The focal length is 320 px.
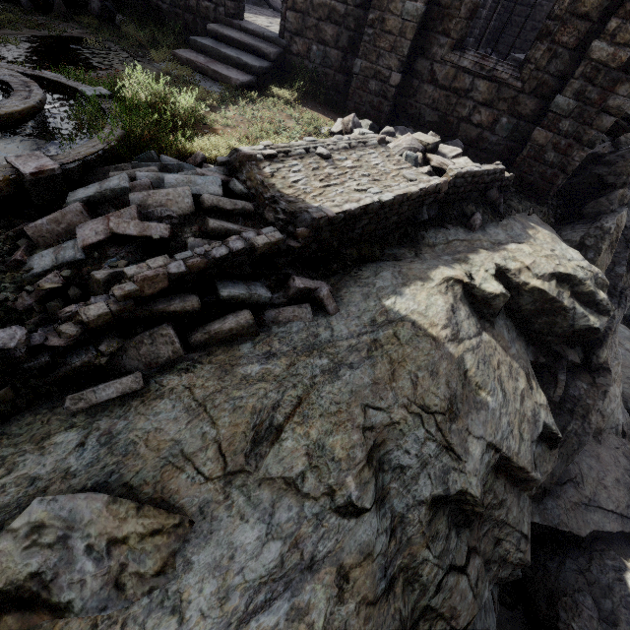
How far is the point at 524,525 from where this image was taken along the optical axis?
14.5 feet

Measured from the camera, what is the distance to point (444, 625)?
335cm

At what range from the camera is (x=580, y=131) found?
24.0 feet

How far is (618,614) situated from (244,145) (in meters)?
12.1

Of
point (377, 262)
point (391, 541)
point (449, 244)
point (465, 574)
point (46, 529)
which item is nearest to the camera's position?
point (46, 529)

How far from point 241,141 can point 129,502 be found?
6.67m

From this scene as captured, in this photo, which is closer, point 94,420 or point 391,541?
point 94,420

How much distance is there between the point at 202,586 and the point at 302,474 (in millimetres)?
1058

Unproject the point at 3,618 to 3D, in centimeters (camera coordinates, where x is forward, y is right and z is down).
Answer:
(194, -192, 187)

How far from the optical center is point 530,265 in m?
6.36

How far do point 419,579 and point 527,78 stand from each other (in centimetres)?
1011

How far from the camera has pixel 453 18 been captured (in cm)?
748

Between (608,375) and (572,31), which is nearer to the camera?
(572,31)

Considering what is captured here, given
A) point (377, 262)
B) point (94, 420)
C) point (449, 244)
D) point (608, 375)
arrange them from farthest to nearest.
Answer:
point (608, 375)
point (449, 244)
point (377, 262)
point (94, 420)

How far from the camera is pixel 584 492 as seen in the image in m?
7.92

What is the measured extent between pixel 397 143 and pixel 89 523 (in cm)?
787

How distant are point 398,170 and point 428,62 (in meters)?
4.53

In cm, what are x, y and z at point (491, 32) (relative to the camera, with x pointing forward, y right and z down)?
(2091, 1173, -1872)

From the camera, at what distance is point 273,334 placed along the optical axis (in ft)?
12.5

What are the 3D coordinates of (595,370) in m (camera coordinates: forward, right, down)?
(7.84, 6.97, 1.38)

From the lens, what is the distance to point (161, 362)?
3254 mm

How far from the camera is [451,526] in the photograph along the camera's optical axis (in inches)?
142

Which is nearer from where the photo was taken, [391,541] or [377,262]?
[391,541]
